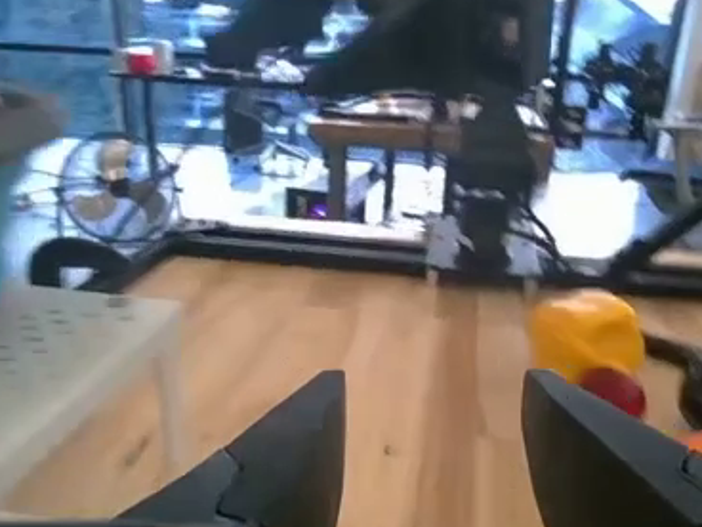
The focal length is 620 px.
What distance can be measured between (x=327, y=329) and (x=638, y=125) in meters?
1.861

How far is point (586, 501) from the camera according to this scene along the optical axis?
0.252ft

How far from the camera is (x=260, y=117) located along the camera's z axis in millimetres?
4050

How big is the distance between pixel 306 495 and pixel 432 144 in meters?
1.841

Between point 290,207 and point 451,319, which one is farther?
point 290,207

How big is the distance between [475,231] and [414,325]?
15.9cm

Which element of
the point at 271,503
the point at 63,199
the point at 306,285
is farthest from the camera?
the point at 63,199

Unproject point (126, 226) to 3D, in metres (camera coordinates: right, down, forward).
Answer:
(-1.140, -0.186, 3.243)

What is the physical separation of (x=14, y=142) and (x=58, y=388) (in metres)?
0.078

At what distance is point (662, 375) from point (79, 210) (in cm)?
320.2

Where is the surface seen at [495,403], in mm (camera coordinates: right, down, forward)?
(108, 105, 450)

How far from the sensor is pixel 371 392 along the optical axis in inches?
18.22

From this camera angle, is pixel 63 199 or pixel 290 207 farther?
pixel 63 199

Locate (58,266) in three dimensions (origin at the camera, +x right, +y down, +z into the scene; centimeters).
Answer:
(-29.1, 0.4, 63.3)

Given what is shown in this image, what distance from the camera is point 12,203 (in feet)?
0.778

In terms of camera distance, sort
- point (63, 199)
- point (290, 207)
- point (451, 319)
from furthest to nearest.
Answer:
point (63, 199) > point (290, 207) > point (451, 319)

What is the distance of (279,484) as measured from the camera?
0.064 meters

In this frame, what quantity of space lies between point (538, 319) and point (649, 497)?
42.7 centimetres

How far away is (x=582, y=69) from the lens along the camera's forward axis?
2.283 meters

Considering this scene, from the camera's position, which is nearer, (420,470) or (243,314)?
(420,470)

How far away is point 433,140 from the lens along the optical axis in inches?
72.94

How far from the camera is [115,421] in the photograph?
1.384 ft

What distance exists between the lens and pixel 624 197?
3.041 meters
